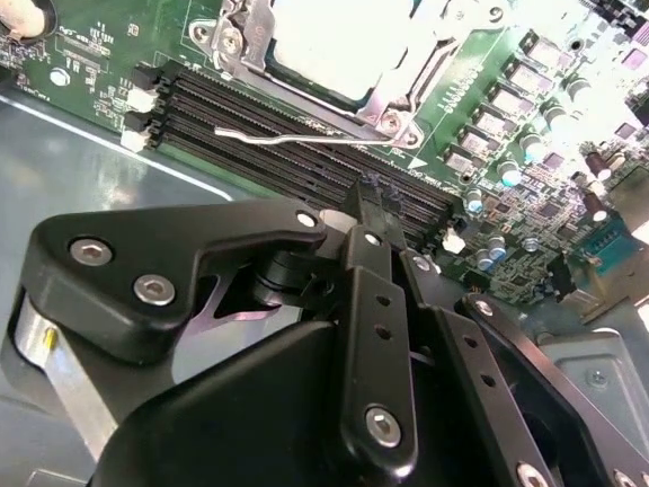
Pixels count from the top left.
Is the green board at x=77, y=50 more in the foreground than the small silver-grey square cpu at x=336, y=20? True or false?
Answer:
false
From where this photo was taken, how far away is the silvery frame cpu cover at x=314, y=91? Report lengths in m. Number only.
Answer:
0.176
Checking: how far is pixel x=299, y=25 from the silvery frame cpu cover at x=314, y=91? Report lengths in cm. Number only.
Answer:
2.6
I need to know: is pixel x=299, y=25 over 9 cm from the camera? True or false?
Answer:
true
